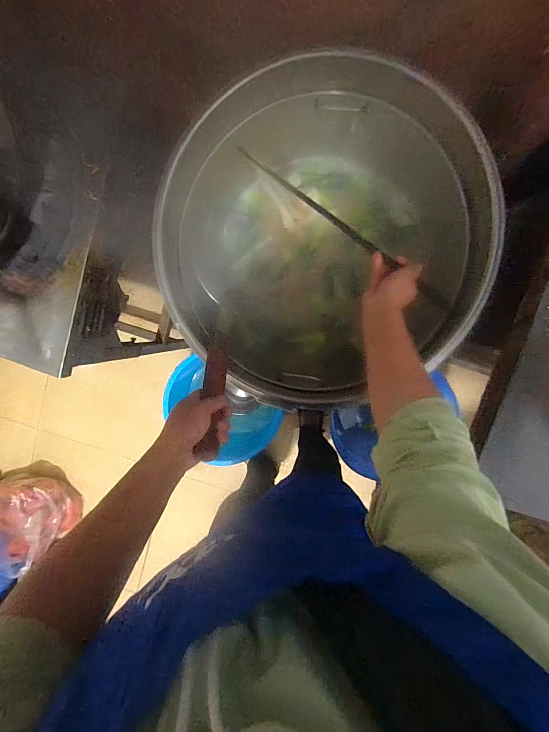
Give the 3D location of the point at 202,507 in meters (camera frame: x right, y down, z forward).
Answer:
(-0.299, 0.587, 1.395)

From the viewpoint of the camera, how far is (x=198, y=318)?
607 mm

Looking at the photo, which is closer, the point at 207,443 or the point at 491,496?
the point at 491,496

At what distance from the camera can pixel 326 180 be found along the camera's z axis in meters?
0.746

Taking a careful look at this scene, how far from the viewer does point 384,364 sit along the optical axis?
0.458 metres

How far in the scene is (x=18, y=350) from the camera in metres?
0.656

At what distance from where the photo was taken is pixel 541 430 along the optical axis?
2.652 ft

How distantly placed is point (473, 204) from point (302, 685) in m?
0.615

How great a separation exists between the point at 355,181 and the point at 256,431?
2.360 feet

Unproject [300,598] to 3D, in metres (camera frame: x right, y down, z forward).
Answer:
(0.018, 0.158, 0.228)

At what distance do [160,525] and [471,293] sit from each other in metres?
1.332

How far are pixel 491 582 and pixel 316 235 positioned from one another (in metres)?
0.701

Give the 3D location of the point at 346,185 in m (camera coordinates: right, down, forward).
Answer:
(0.157, -0.398, 0.740)

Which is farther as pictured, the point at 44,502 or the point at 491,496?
the point at 44,502

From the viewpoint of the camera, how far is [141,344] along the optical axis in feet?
3.041

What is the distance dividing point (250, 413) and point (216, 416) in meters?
0.622

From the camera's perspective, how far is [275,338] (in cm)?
80.4

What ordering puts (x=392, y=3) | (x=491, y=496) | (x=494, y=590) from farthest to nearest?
(x=392, y=3) → (x=491, y=496) → (x=494, y=590)

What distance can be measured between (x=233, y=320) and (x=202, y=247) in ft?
0.565

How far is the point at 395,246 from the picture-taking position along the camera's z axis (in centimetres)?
77.3

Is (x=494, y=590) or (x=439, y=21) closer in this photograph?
(x=494, y=590)

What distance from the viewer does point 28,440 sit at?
59.53 inches

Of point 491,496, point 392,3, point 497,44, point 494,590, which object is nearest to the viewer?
point 494,590
